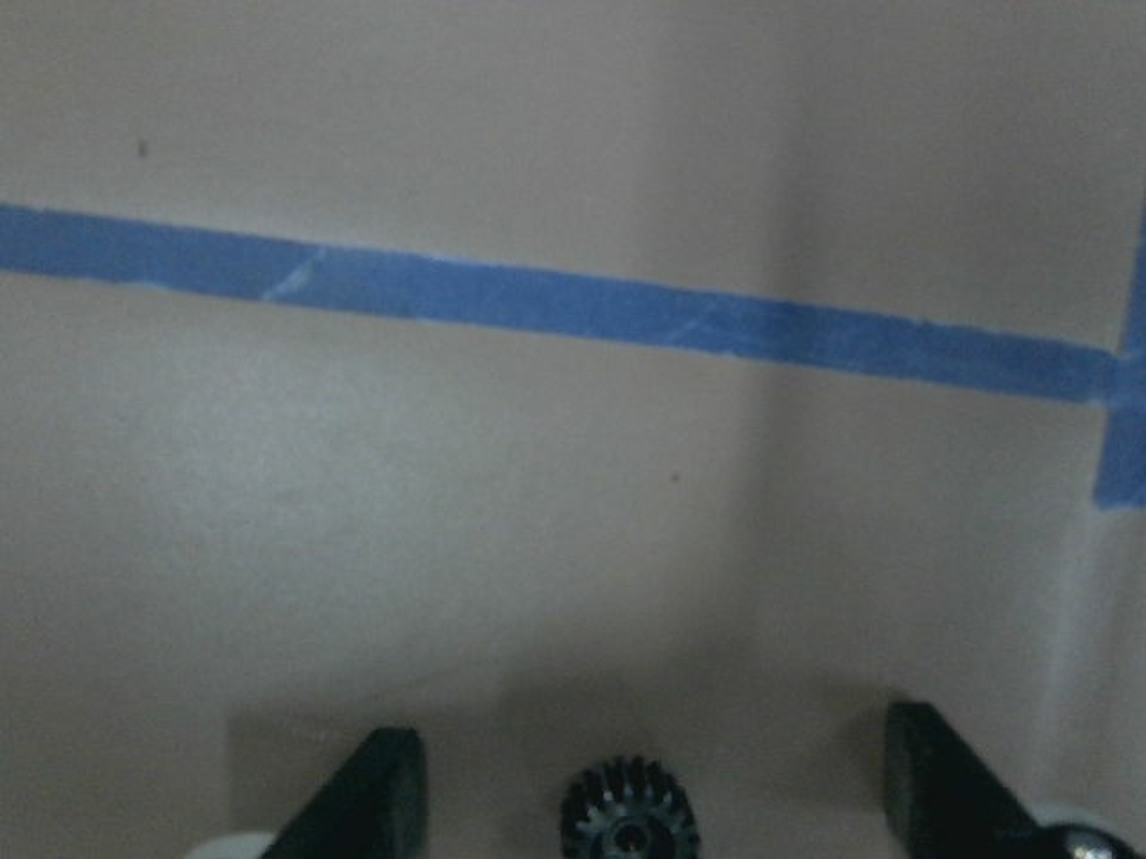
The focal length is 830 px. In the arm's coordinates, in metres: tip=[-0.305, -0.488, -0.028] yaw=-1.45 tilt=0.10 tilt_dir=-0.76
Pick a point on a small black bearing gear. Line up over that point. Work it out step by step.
Small black bearing gear: pixel (627, 815)
Where the gripper would land: (642, 730)
Gap right in the image: about -0.006 m
Gap up in the image: about -0.003 m
Image right, in the arm's axes = (cos(yaw), sin(yaw)) = (cos(-1.45), sin(-1.45)) = (0.121, -0.993)
Image up, in the arm's axes = (-sin(yaw), cos(yaw)) = (0.993, 0.121)
Move = gap right * image right + gap up * image up = -0.006 * (0.121, -0.993) + (-0.003) * (0.993, 0.121) = (-0.004, 0.006) m
Target = tip + move = (-0.305, -0.488) + (-0.004, 0.006) = (-0.309, -0.482) m
Length of the move = sqrt((-0.004)^2 + 0.006^2) = 0.007 m
Lined up before moving (within 0.02 m)? 0.007 < 0.02, so yes
